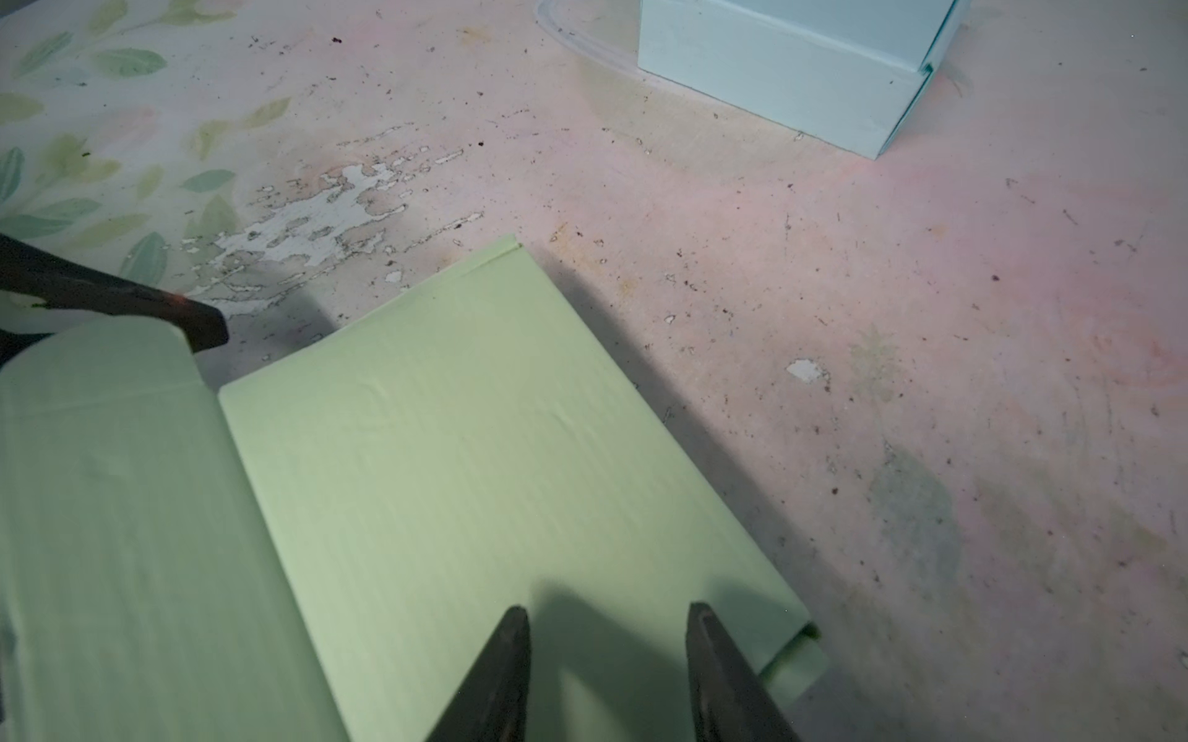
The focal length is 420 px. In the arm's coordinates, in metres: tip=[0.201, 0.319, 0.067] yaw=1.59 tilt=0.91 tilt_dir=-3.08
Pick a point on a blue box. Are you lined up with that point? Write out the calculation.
Blue box: at (790, 69)
Going straight down, the gripper lands at: (601, 625)
Offset right in the picture ≈ 0.098 m
Offset up in the picture ≈ 0.238 m
Picture right, in the arm's axes = (cos(yaw), sin(yaw)) = (cos(1.59), sin(1.59)) = (-0.019, 1.000)
Picture up, in the arm's axes = (-sin(yaw), cos(yaw)) = (-1.000, -0.019)
Move = offset right × picture right + offset up × picture up = 0.098 × (-0.019, 1.000) + 0.238 × (-1.000, -0.019) = (-0.240, 0.093) m
Goal = tip + move = (0.201, 0.319) + (-0.240, 0.093) = (-0.039, 0.412) m
Distance to move = √((-0.240)² + 0.093²) = 0.257 m
Lined up (within 0.02 m)? 0.257 ≥ 0.02, so no
